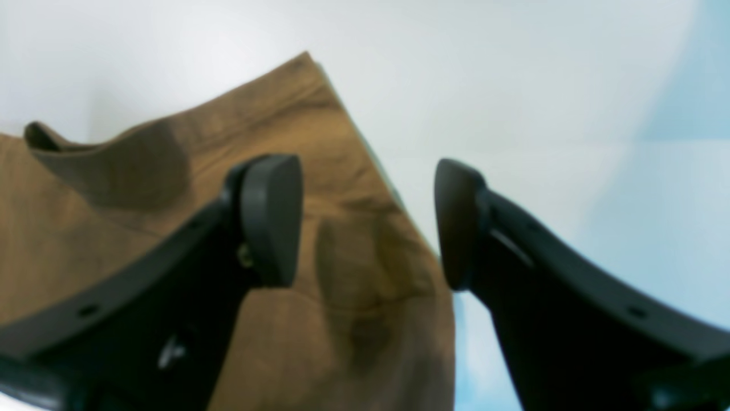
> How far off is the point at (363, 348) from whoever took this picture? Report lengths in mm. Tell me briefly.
I'd say 151 millimeters.
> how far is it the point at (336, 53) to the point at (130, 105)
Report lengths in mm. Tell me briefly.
roughly 108 millimeters
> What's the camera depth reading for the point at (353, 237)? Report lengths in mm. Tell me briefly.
About 150 millimeters.
